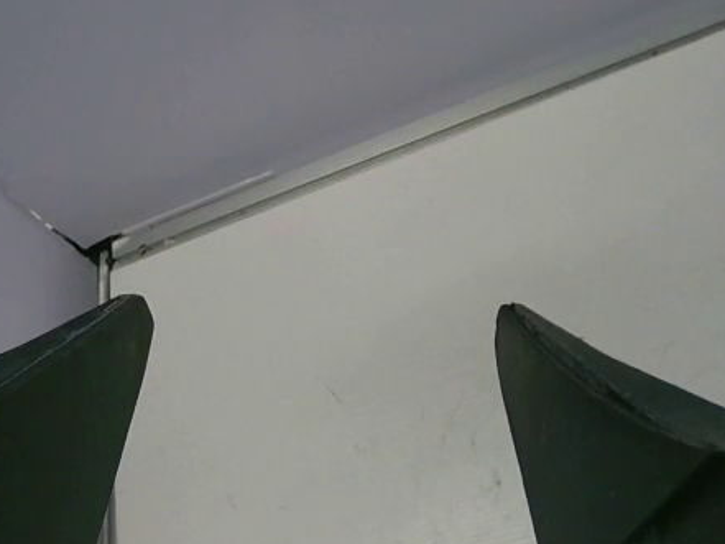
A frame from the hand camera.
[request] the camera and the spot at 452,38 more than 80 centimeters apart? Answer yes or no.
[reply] no
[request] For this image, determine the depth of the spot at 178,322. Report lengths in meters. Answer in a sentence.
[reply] The depth of the spot at 178,322 is 0.565 meters.
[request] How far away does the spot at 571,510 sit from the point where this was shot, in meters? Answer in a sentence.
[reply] Measured from the camera, the spot at 571,510 is 0.104 meters away.
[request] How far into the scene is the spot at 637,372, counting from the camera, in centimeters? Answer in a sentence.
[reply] From where the picture was taken, the spot at 637,372 is about 10.3 centimeters away.
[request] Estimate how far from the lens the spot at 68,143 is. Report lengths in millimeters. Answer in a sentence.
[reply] From the lens, the spot at 68,143 is about 523 millimeters away.
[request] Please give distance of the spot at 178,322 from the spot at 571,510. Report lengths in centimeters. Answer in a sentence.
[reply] The vector from the spot at 178,322 to the spot at 571,510 has a length of 50.0 centimeters.
